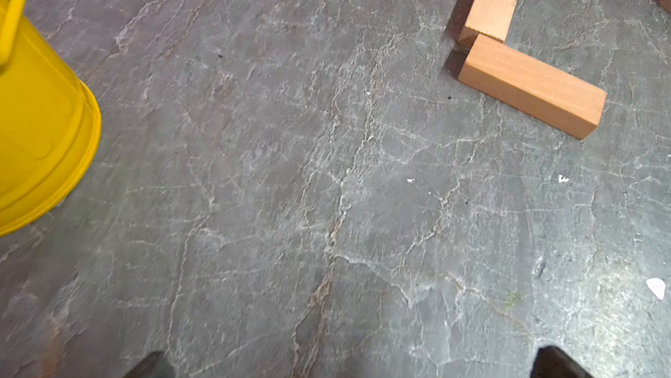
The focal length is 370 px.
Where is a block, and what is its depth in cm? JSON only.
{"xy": [505, 73], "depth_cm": 20.6}
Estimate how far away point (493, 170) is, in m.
0.195
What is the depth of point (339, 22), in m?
0.233
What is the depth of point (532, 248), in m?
0.177
